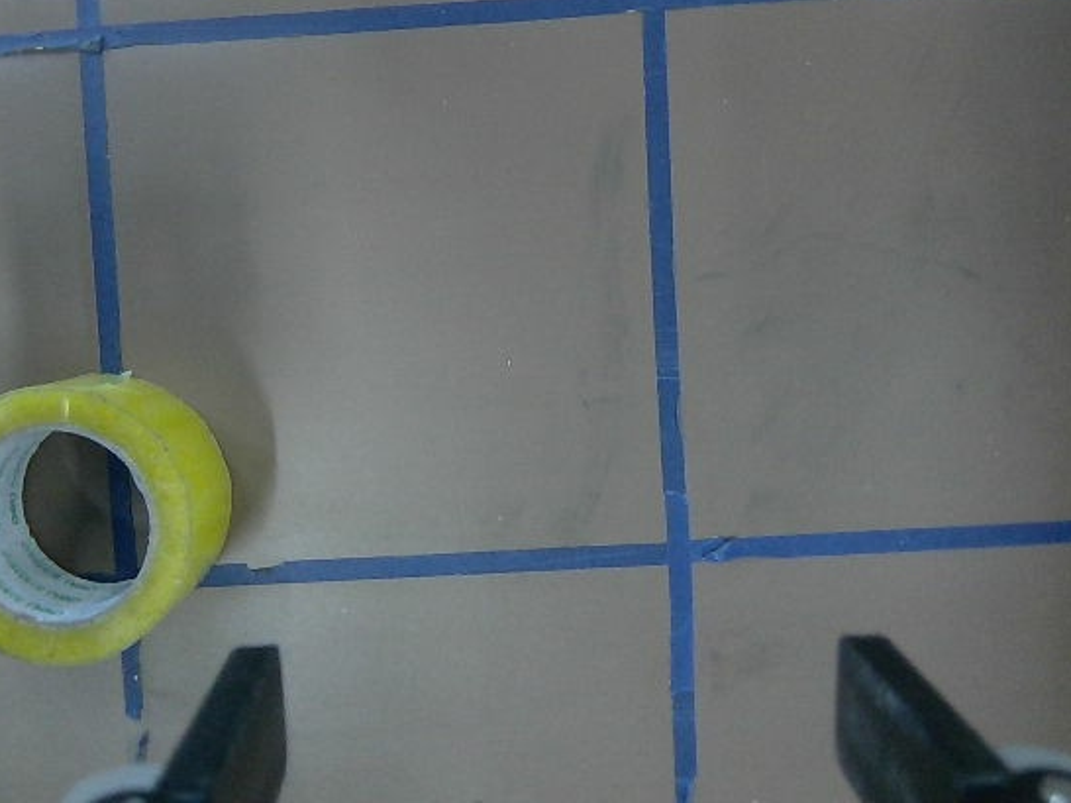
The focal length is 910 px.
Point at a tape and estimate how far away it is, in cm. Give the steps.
Pixel: (36, 611)
Edge pixels: (48, 386), (117, 650)
Apparent size = √((117 - 48)² + (650 - 386)²) = 273 px
True size ≈ 10.8 cm
Depth = focal length × true size / apparent size = 910 × 10.8 / 273 = 36.0 cm
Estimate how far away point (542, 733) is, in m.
0.407
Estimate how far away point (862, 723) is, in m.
0.135
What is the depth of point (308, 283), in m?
0.398
